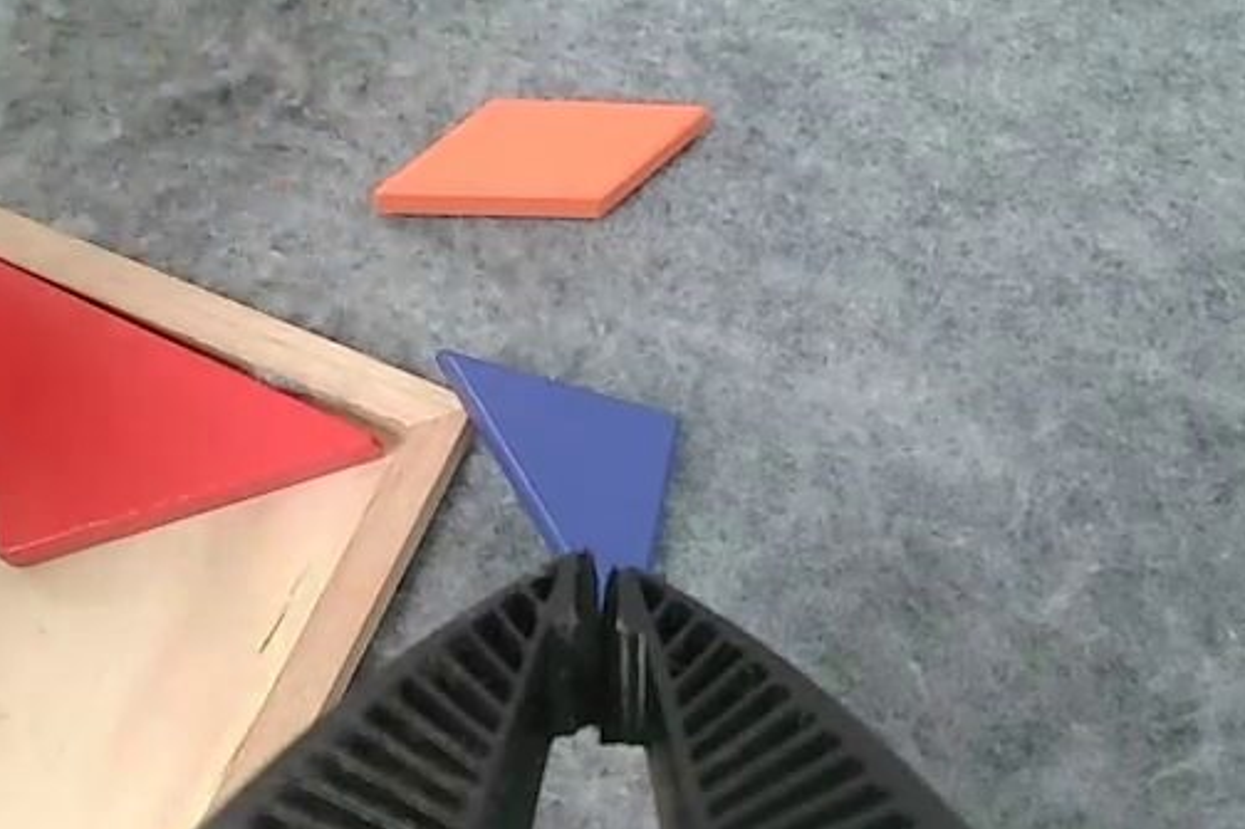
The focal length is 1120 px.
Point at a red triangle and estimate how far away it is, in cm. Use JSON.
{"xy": [115, 434], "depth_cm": 21.2}
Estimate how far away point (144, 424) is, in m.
0.213
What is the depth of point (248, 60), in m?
0.258
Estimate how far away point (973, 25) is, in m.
0.275
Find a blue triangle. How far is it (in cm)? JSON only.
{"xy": [582, 454], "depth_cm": 21.7}
